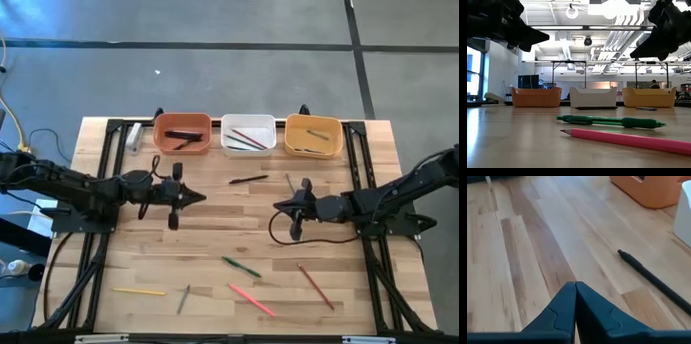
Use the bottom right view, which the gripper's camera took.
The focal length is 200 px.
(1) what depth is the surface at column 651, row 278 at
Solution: About 0.287 m
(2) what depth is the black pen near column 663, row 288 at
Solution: About 0.276 m
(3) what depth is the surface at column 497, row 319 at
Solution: About 0.241 m
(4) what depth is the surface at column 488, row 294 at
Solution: About 0.267 m
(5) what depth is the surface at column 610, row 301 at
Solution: About 0.266 m
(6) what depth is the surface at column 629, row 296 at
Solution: About 0.271 m
